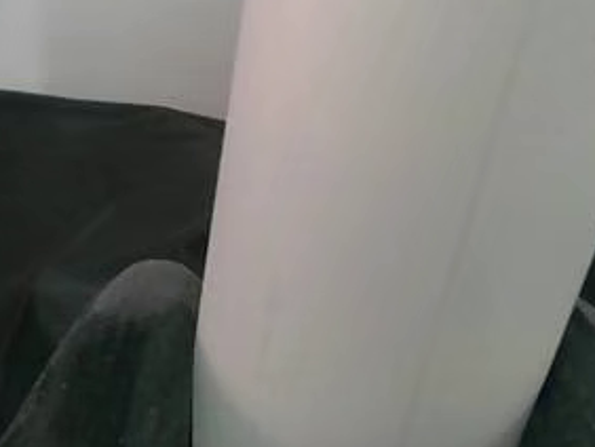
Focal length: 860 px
**Question:** Using depth, how far is pixel x=492, y=401 from pixel x=583, y=370 in centimeters?
**Answer:** 0.9

**Question:** Depth estimate for pixel x=188, y=378, please. (in centimeters)
**Answer:** 7.2

**Question:** Camera-to-pixel x=368, y=270 range in centimeters?
**Answer:** 6.1

**Question:** Distance from pixel x=136, y=306 to pixel x=167, y=399 in centimeters?
**Answer:** 1.1

**Question:** Distance of pixel x=492, y=401 from the lens in centimeters?
**Answer:** 6.7

